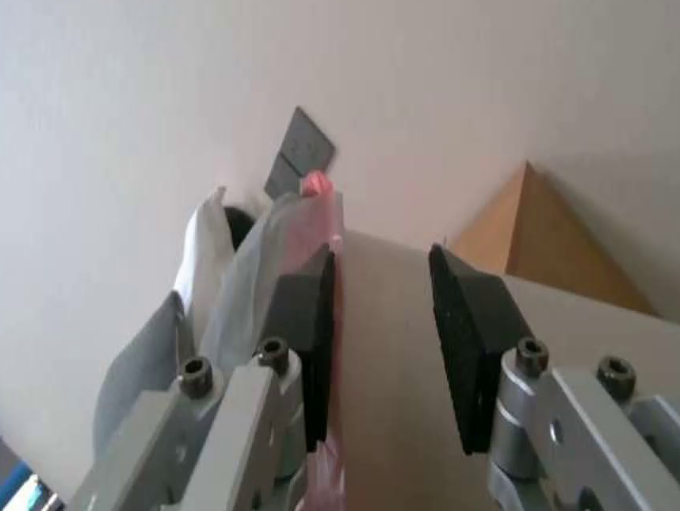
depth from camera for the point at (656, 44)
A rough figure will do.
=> About 46 cm from the camera.
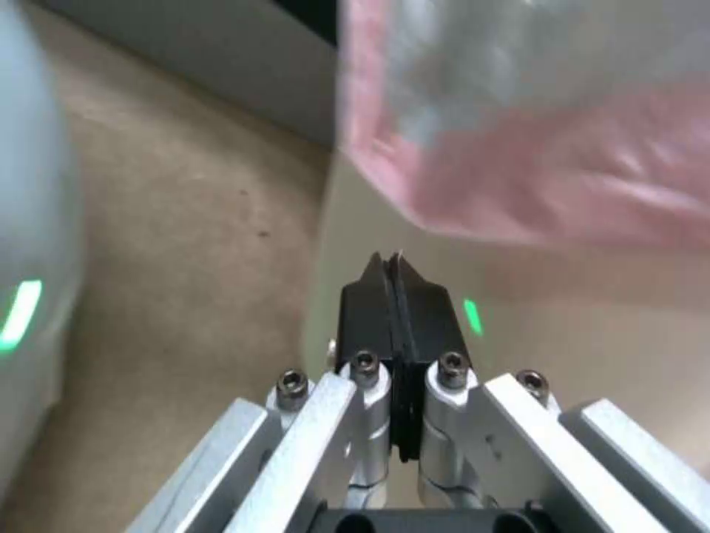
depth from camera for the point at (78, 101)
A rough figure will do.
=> About 54 cm from the camera.
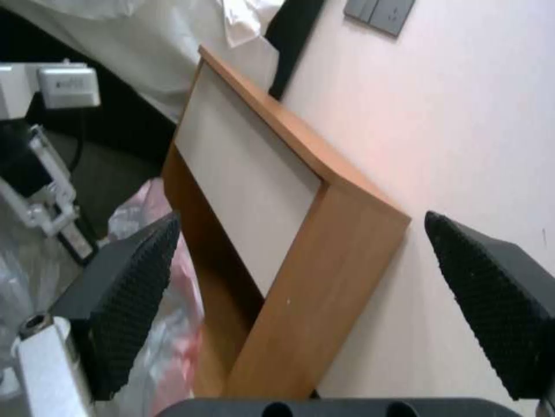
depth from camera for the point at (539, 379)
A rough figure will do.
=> About 7 cm from the camera.
